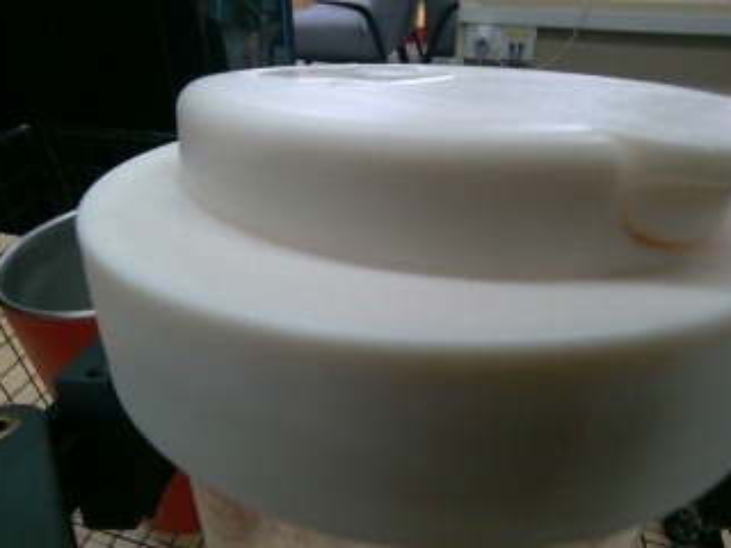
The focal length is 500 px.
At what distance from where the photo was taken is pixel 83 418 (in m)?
0.071

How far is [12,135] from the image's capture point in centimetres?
20.7

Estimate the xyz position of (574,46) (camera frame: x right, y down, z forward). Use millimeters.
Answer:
(510, -555, 1207)

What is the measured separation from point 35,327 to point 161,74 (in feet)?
3.725

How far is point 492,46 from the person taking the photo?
124.8 centimetres

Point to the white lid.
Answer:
(451,300)

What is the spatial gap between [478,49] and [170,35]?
0.740m

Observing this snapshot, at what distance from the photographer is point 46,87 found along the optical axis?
116.6 cm

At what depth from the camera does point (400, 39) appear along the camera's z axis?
3.158m

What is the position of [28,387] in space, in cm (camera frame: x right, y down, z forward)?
(-21.2, 7.1, 31.0)

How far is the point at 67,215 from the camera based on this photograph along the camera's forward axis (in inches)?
7.69

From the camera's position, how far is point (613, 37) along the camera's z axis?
1181mm

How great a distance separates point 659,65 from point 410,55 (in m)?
2.520

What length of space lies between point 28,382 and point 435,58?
11.135ft

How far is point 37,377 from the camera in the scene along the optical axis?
31.6cm
